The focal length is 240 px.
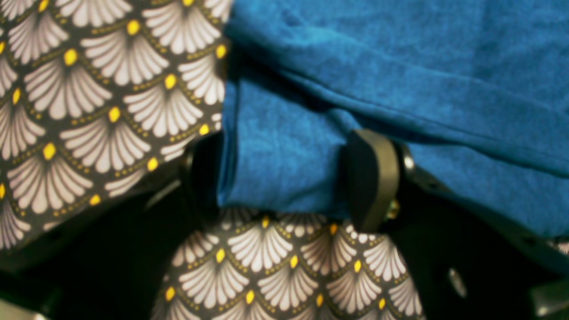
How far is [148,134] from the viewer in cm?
11.2

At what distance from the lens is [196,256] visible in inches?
4.69

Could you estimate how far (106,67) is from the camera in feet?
0.353

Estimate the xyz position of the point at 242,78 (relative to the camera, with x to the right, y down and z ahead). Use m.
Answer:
(-0.023, -0.042, 0.119)

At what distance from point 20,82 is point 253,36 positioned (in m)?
0.101

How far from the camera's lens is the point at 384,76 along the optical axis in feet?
0.375

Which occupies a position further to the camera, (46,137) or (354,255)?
(354,255)

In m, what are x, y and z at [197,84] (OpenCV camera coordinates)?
(-0.044, -0.038, 0.117)

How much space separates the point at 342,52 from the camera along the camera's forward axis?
105mm

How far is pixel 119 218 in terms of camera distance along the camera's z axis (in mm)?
62

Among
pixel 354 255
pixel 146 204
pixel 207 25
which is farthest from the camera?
pixel 354 255

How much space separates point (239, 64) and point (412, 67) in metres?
0.088

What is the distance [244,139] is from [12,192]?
0.335 feet

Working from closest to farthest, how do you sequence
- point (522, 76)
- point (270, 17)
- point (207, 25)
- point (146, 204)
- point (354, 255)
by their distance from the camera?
1. point (146, 204)
2. point (270, 17)
3. point (207, 25)
4. point (354, 255)
5. point (522, 76)

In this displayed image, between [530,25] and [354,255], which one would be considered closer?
[354,255]

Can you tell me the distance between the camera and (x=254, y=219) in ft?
0.410

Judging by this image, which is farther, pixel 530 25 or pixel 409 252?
pixel 530 25

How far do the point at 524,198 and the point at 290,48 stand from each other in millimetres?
153

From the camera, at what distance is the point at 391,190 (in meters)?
0.078

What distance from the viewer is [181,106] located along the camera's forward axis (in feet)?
0.379

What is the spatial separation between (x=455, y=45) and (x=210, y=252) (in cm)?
18.7

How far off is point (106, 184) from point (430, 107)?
159mm

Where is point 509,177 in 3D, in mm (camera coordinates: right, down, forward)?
(123, 8, 133)
